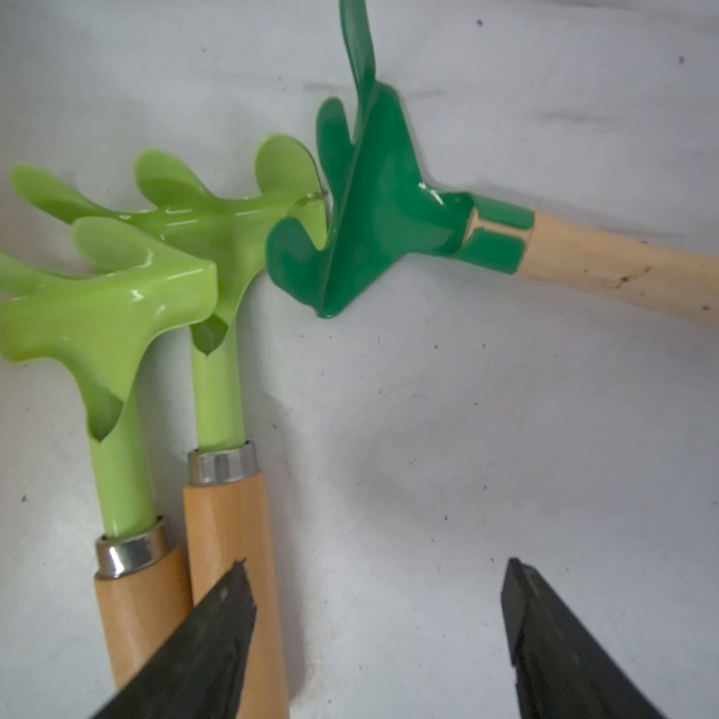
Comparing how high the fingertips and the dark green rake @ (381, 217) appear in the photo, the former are lower.
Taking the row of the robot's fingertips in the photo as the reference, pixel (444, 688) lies below it.
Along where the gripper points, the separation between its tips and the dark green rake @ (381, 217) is 0.063 meters.
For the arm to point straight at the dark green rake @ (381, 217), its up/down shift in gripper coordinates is 0.069 meters up.
